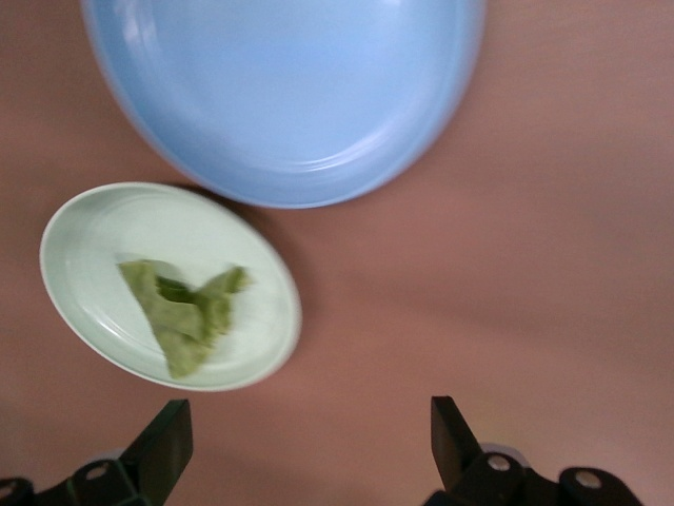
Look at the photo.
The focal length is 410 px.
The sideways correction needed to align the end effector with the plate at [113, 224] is 6 in left.
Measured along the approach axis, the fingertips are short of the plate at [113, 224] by 6 in.
